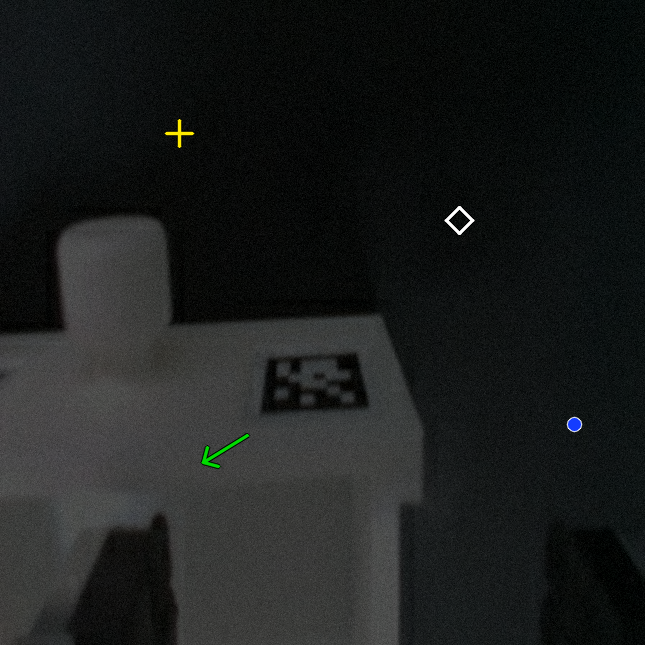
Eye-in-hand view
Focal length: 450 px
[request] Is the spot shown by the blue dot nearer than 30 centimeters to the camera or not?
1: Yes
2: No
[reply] 1
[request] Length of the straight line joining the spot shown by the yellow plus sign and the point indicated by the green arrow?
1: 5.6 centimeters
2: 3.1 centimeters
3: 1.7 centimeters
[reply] 1
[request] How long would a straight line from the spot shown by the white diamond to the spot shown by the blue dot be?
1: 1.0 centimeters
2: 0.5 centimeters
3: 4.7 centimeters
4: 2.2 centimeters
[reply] 3
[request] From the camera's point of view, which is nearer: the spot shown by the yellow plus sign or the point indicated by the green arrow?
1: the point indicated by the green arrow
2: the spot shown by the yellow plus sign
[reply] 1
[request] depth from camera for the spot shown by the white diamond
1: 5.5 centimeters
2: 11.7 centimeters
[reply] 2
